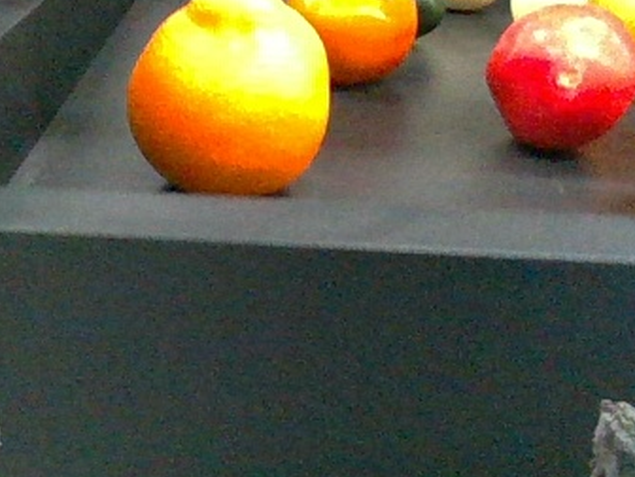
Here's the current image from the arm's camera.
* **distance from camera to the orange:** 0.285 m
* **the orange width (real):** 0.087 m
